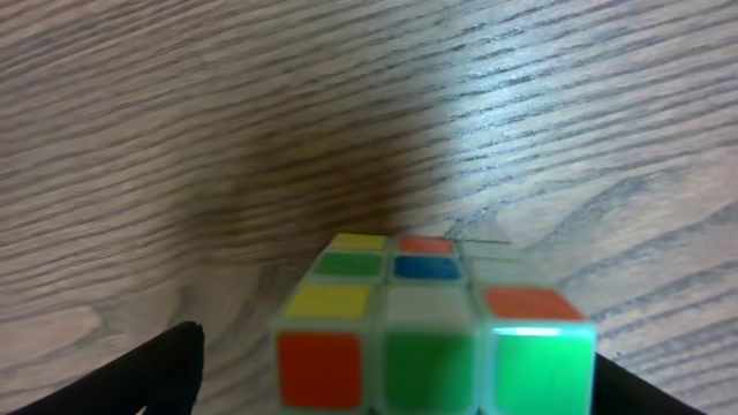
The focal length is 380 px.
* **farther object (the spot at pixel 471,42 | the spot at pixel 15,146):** the spot at pixel 15,146
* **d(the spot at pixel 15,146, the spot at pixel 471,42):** 15.7 cm
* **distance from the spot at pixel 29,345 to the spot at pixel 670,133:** 23.5 cm
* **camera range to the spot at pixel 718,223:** 11.0 cm
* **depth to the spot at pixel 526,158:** 11.3 cm
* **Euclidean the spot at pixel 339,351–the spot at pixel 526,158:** 8.1 cm
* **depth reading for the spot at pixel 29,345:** 14.4 cm
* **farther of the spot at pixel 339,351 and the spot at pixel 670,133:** the spot at pixel 670,133
